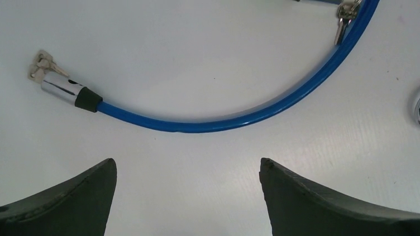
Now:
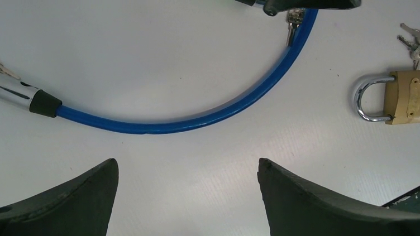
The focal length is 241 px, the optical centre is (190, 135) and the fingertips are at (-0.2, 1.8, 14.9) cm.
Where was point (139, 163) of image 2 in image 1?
[169, 159]
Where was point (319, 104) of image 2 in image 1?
[369, 111]
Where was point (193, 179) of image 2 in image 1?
[221, 178]
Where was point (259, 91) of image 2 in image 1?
[298, 94]
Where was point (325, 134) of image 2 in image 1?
[374, 144]
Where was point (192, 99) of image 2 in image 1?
[226, 100]
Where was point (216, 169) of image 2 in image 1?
[246, 171]
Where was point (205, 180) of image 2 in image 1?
[233, 181]
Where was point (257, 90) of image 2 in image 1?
[296, 93]
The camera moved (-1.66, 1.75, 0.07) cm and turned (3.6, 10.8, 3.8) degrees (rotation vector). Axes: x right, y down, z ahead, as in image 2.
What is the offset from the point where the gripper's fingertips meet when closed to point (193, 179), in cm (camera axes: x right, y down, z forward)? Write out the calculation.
In image 1: (221, 178)
Lens distortion: small
Corrected for the turn = (221, 178) rotated by (-3.6, -10.8, -3.8) degrees = (179, 193)
Disparity in x = 179 - 193 = -14 px
Pixels from centre = 179 - 190 = -11 px
Depth = (focal length × move right - pixels from centre × move ahead) / disparity = (241 × (-1.66) - (-11) × 0.07) / (-14) = (-400.06 - (-0.77)) / (-14) = -399.29 / (-14) = 28.5 cm
Right of the camera = (x - centre x) × depth / focal length = (193 - 190) × 28.5 / 241 = 0.4 cm
Down from the camera = (y - centre y) × depth / focal length = (179 - 135) × 28.5 / 241 = 5.2 cm
From the fingertips = (right, down, depth) - fingertips = (0.4, 5.2, 28.5) - (-0.2, 1.8, 14.9) = (0.6, 3.4, 13.6) cm
Would closing now pinch that exact spot? no
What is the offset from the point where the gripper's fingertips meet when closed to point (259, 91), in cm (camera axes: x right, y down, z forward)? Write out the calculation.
In image 1: (298, 94)
Lens distortion: small
Corrected for the turn = (298, 94) rotated by (-3.6, -10.8, -3.8) degrees = (244, 106)
Disparity in x = 244 - 259 = -15 px
Pixels from centre = 244 - 190 = 54 px
Depth = (focal length × move right - pixels from centre × move ahead) / disparity = (241 × (-1.66) - 54 × 0.07) / (-15) = (-400.06 - 3.78) / (-15) = -403.84 / (-15) = 26.9 cm
Right of the camera = (x - centre x) × depth / focal length = (259 - 190) × 26.9 / 241 = 7.7 cm
Down from the camera = (y - centre y) × depth / focal length = (91 - 135) × 26.9 / 241 = -4.9 cm
From the fingertips = (right, down, depth) - fingertips = (7.7, -4.9, 26.9) - (-0.2, 1.8, 14.9) = (7.9, -6.7, 12.0) cm
Would closing now pinch that exact spot? no
